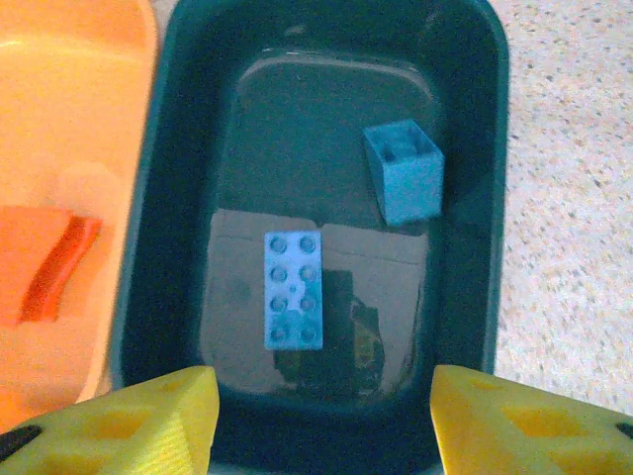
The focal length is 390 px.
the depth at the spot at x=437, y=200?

22 cm or so.

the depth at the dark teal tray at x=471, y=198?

19 cm or so.

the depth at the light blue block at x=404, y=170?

20 cm or so.

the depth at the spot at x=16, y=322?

20 cm or so.

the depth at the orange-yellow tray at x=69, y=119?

24 cm or so.

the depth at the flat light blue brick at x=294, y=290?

21 cm or so.

